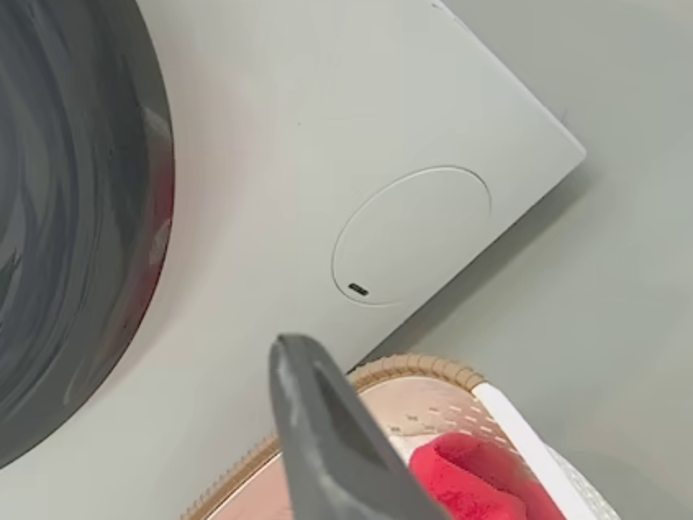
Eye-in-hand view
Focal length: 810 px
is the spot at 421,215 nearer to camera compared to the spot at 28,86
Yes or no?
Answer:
No
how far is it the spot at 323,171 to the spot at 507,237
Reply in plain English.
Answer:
7 inches
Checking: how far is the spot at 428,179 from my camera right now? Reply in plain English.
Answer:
Depth: 21 inches.
